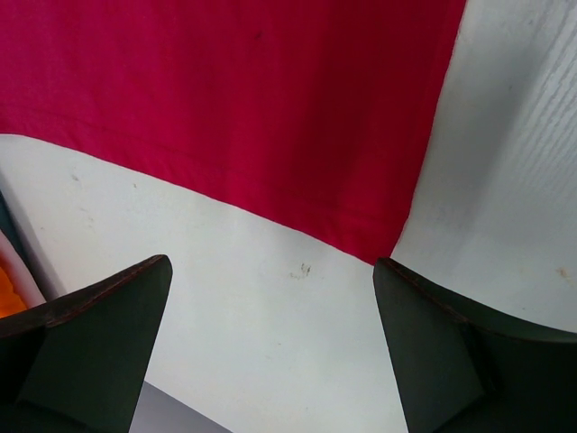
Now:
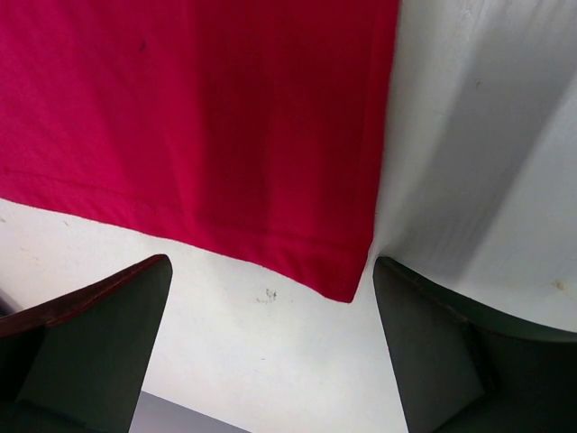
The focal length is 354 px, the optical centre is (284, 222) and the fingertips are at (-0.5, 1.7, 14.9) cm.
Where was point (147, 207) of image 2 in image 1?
[217, 171]
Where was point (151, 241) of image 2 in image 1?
[209, 206]
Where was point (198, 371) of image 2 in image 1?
[213, 357]
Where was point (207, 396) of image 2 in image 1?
[213, 389]
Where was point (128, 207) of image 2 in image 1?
[199, 170]
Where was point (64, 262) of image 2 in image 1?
[117, 225]
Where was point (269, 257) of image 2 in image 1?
[314, 226]
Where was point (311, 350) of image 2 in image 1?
[330, 334]
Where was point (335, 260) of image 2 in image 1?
[373, 231]
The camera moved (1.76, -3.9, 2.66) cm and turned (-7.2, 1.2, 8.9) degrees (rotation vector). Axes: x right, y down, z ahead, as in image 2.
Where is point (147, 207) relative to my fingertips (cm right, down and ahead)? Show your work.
In image 1: (217, 171)
Lens distortion: small
Without the rotation = (217, 171) rotated by (7.2, -1.2, -8.9) degrees = (197, 136)
Parallax in y = 136 - 207 = -71 px
Pixels from centre = 136 - 222 = -86 px
Depth = (focal length * move down - pixels from centre * move ahead) / parallax = (354 * (-3.9) - (-86) * 2.66) / (-71) = (-1380.6 - (-228.76)) / (-71) = -1151.84 / (-71) = 16.2 cm
Right of the camera = (x - centre x) * depth / focal length = (147 - 284) * 16.2 / 354 = -6.3 cm
Down from the camera = (y - centre y) * depth / focal length = (207 - 222) * 16.2 / 354 = -0.7 cm
Offset = (right, down, depth) - fingertips = (-6.3, -0.7, 16.2) - (-0.5, 1.7, 14.9) = (-5.8, -2.4, 1.3) cm
If I closed now, would that point be between the fingertips? no
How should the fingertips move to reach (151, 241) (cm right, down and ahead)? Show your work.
In image 1: (209, 206)
Lens distortion: small
Without the rotation = (209, 206) rotated by (7.2, -1.2, -8.9) degrees = (195, 174)
Parallax in y = 174 - 241 = -67 px
Pixels from centre = 174 - 222 = -48 px
Depth = (focal length * move down - pixels from centre * move ahead) / parallax = (354 * (-3.9) - (-48) * 2.66) / (-67) = (-1380.6 - (-127.68)) / (-67) = -1252.92 / (-67) = 18.7 cm
Right of the camera = (x - centre x) * depth / focal length = (151 - 284) * 18.7 / 354 = -7.0 cm
Down from the camera = (y - centre y) * depth / focal length = (241 - 222) * 18.7 / 354 = 1.0 cm
Offset = (right, down, depth) - fingertips = (-7.0, 1.0, 18.7) - (-0.5, 1.7, 14.9) = (-6.5, -0.7, 3.8) cm
If I closed now, would that point be between the fingertips? no
